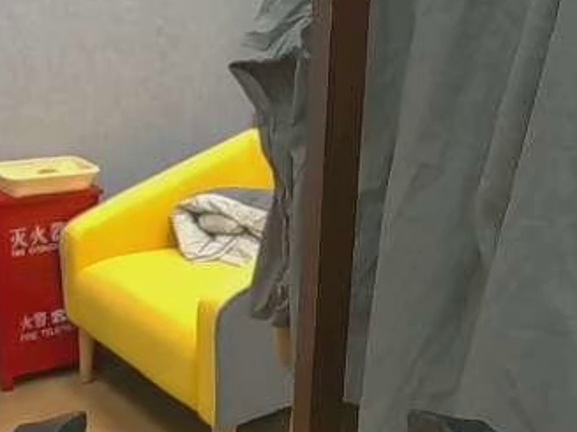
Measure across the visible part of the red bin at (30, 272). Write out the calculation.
True span ≈ 52.5 cm
Opposite edges: (27, 373), (33, 195)
Span in pixels = √((33 - 27)² + (373 - 195)²) = 178 px
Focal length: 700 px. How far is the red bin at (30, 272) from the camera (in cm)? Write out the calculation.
Depth = focal length × true span / span in pixels = 700 × 52.5 / 178 = 206.5 cm
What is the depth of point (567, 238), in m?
0.403
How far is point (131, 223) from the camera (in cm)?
197.6
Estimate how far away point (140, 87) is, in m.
2.226
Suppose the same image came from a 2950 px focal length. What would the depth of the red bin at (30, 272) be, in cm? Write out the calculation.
Depth = focal length × true span / span in pixels = 2950 × 52.5 / 178 = 870.1 cm
